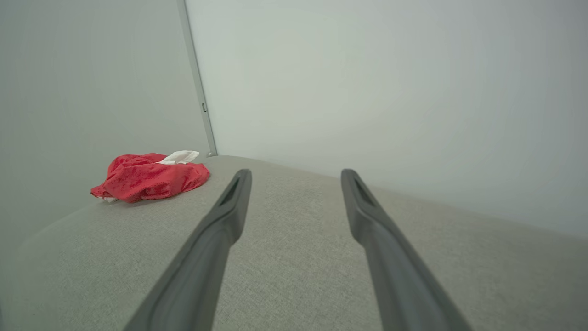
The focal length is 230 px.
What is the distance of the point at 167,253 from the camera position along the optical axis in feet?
1.01

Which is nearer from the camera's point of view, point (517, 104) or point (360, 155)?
point (517, 104)

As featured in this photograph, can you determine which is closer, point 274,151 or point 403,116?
point 403,116

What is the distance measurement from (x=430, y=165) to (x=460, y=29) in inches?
11.68

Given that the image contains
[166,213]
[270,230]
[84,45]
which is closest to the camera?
[270,230]

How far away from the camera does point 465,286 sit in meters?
0.24

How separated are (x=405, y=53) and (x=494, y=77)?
0.18 m

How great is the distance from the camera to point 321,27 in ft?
1.94

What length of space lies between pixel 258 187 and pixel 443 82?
0.46 metres

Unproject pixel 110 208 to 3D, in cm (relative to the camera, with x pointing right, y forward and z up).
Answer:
(-36.5, 43.5, -9.0)

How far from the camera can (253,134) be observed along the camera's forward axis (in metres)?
0.88

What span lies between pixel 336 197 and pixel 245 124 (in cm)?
57.9

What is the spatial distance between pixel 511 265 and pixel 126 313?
1.483ft

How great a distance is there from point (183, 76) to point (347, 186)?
985 mm

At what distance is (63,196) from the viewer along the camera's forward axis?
63.6 centimetres

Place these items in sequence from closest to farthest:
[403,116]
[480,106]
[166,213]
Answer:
[166,213] < [480,106] < [403,116]

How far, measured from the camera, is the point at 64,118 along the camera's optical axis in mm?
619

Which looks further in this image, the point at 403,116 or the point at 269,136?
the point at 269,136

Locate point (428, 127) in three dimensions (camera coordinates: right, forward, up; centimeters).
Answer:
(31.8, 52.3, 8.6)

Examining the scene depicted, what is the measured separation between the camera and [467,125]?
479 mm

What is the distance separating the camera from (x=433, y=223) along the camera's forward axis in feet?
1.13

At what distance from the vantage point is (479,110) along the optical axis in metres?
0.46

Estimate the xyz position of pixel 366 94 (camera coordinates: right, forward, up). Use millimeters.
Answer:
(190, 581, 178)
